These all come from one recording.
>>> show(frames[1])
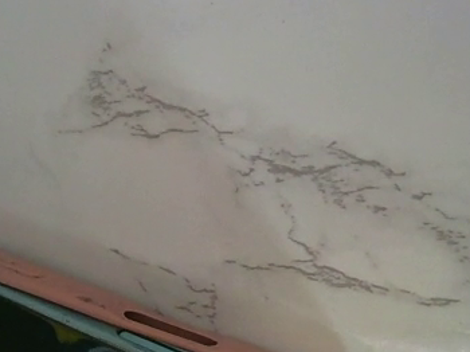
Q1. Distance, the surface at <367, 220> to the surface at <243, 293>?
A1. 1.3 inches

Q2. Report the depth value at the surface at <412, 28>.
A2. 3.6 inches

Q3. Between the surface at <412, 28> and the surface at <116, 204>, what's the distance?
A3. 2.8 inches

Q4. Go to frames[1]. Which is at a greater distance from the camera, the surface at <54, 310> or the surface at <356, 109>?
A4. The surface at <54, 310>

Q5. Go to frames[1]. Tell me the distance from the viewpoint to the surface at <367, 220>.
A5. 4.0 inches

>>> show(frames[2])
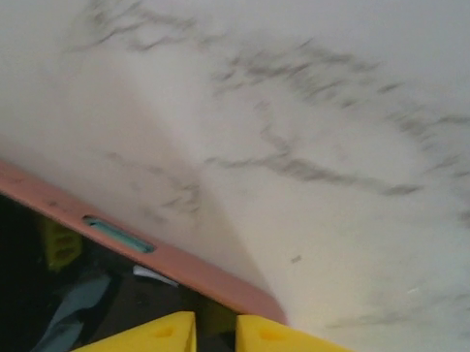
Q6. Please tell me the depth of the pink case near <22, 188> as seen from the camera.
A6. 3.9 inches

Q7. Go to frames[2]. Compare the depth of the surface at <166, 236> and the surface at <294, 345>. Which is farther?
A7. The surface at <166, 236>

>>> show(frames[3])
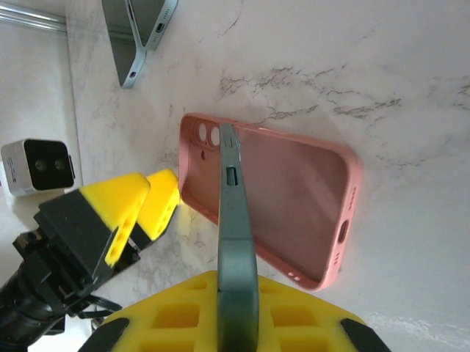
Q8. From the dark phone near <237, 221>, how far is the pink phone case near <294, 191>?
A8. 3.3 inches

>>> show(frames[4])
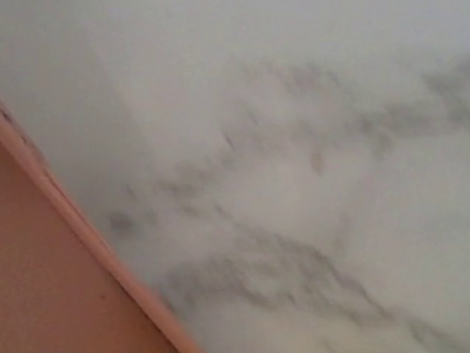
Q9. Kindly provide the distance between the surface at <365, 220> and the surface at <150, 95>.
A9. 1.6 inches

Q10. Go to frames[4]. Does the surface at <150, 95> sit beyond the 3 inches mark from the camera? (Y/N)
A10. Y

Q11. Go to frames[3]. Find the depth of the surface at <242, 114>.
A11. 7.4 inches

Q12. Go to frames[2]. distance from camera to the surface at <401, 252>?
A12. 3.4 inches

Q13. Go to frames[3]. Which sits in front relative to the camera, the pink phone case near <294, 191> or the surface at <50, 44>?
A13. The pink phone case near <294, 191>

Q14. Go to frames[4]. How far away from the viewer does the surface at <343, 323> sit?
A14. 3.5 inches

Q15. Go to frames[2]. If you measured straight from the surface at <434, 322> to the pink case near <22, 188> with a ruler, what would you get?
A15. 4.3 inches

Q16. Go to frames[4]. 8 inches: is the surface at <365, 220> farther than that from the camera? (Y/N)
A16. N

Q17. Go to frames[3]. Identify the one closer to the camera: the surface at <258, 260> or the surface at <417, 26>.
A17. The surface at <417, 26>

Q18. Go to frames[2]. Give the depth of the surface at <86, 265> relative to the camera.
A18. 3.9 inches

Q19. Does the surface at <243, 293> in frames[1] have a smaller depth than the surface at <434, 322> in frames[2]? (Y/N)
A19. N

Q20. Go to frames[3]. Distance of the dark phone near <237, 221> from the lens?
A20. 2.9 inches

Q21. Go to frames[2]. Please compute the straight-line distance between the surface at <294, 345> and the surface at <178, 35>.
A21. 2.8 inches

